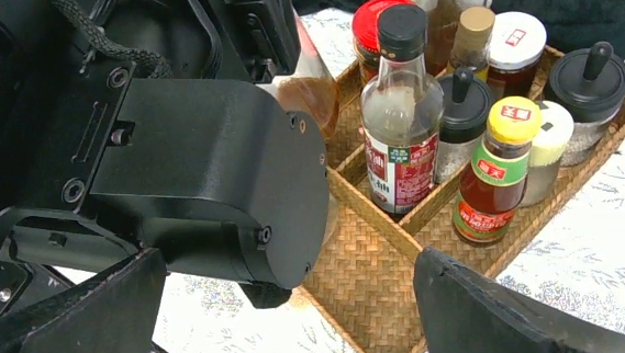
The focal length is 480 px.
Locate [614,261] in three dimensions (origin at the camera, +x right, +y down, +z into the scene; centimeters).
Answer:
(28.1, 8.0, 45.1)

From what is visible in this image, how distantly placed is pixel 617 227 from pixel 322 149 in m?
0.431

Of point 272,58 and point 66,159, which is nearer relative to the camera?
point 66,159

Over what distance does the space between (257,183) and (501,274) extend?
40.6cm

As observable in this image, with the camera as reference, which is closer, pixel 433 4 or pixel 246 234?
pixel 246 234

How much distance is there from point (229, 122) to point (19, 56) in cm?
6.6

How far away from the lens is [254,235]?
12.7 centimetres

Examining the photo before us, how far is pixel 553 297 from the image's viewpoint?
0.445m

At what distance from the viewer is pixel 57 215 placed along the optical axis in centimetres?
12.4

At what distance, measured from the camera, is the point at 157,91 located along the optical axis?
0.425 ft

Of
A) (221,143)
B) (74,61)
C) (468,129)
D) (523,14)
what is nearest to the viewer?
(221,143)

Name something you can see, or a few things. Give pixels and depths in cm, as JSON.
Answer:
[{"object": "black-capped bottle", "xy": [400, 115], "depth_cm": 35.1}, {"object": "yellow-capped bottle", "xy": [497, 160], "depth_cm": 34.8}, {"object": "black-lidded jar", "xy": [588, 88], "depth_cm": 41.2}, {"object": "red-capped jar", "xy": [366, 24], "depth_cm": 45.0}]

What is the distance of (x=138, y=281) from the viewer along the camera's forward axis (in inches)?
4.80

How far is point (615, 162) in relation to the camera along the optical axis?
0.495m

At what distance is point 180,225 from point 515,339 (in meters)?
0.090

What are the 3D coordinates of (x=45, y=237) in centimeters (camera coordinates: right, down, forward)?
(-9.3, 2.1, 15.8)

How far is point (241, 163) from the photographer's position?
116 mm

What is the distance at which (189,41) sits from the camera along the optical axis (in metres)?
0.200
